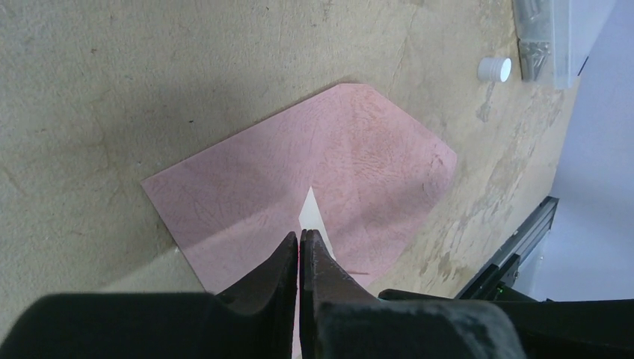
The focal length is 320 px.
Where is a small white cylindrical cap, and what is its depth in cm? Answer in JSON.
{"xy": [494, 69], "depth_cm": 27.4}
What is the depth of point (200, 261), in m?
0.153
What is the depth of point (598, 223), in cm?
61.7
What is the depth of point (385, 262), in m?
0.266
